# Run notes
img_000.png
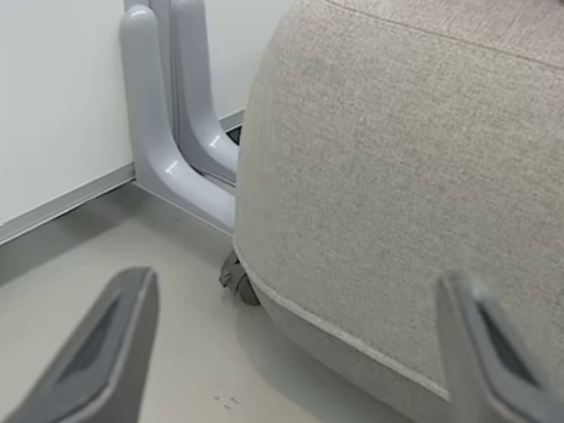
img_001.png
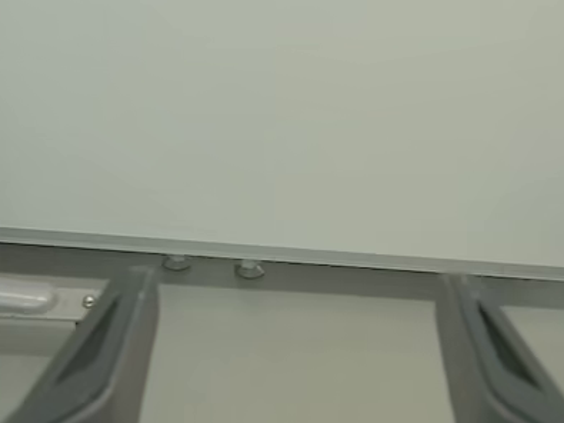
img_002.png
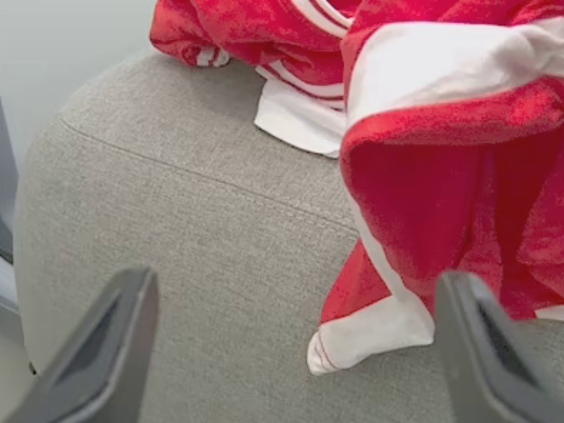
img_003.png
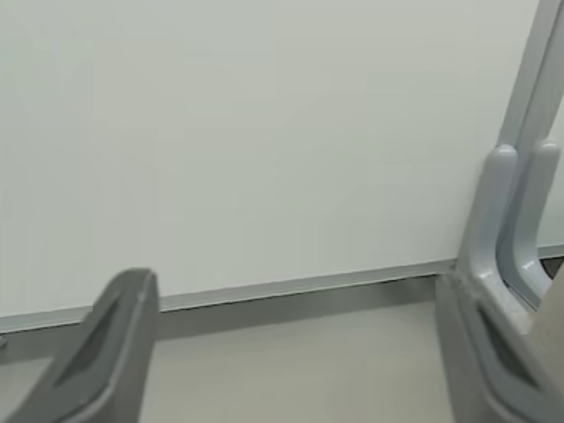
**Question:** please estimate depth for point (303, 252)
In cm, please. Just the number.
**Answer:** 78.8

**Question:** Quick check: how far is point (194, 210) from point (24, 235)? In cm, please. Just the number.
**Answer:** 16.5

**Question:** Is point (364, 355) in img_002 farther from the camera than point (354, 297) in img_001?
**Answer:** nope

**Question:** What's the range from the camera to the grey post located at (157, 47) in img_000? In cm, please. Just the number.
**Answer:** 68.2

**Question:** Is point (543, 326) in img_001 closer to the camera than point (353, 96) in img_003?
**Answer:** nope

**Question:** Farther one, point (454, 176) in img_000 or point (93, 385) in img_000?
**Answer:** point (454, 176) in img_000

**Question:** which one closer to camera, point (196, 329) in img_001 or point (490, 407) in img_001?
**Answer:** point (490, 407) in img_001

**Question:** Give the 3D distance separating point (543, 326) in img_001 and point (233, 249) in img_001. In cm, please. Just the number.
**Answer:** 40.3

